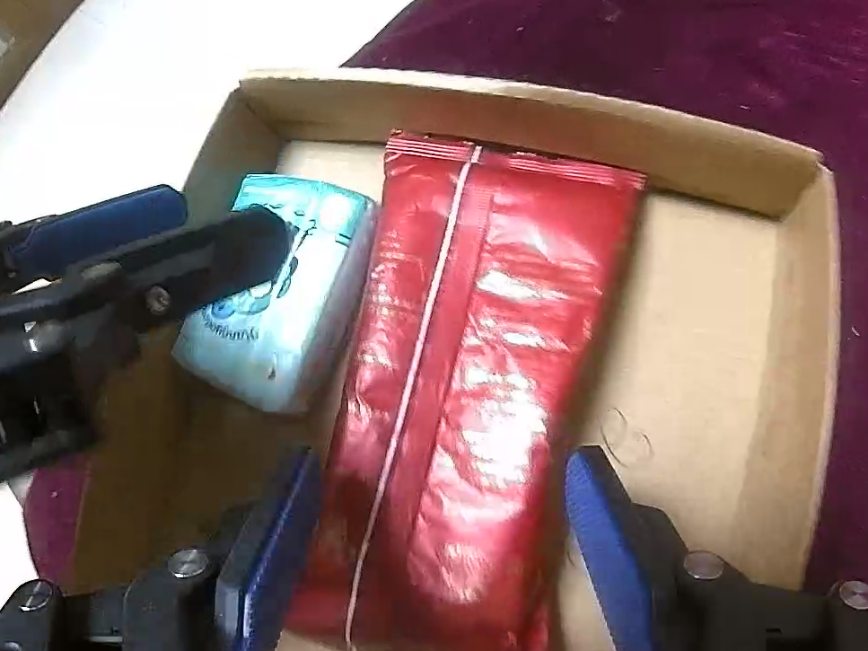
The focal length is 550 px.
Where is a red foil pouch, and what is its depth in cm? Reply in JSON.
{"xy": [496, 254], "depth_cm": 15.7}
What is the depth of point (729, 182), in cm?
15.4
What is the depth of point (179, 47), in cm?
153.6
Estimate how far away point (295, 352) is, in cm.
16.3
